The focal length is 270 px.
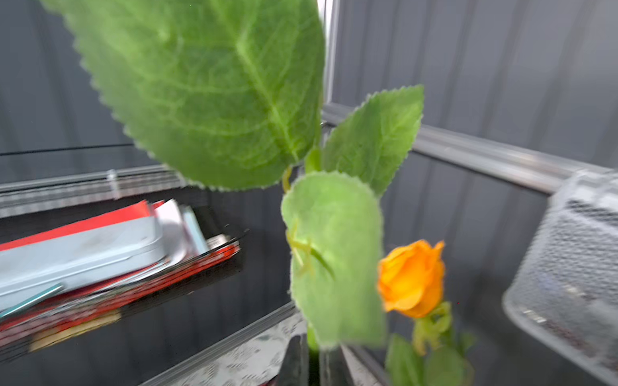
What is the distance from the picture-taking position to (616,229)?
22.3cm

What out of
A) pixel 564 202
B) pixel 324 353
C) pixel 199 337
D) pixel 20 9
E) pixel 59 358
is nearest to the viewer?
pixel 324 353

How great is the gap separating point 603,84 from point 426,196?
0.216 m

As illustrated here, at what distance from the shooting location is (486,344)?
0.378 m

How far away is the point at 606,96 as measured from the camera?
24.2cm

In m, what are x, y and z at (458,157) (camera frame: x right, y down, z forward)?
(0.198, -0.044, 0.348)

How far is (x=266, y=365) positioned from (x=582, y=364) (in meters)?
0.510

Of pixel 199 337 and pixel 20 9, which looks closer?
pixel 20 9

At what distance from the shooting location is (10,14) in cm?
30.0

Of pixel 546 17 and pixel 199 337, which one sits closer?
pixel 546 17

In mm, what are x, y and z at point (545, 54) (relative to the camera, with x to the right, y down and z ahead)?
(245, -133, 270)

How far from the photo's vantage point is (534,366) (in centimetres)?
33.5

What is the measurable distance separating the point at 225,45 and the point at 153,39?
0.48 inches

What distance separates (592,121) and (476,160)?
10.5 centimetres

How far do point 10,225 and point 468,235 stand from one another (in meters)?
0.601

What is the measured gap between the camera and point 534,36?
27.5 centimetres

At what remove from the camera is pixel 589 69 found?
247 millimetres

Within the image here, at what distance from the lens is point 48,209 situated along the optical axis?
1.196ft

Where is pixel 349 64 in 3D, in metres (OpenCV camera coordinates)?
(0.073, -0.217, 0.485)

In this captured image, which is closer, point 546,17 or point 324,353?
point 324,353

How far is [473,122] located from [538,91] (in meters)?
0.069

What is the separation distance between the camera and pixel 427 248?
0.204 m

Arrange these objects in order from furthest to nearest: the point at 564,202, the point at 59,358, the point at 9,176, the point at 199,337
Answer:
1. the point at 199,337
2. the point at 59,358
3. the point at 9,176
4. the point at 564,202
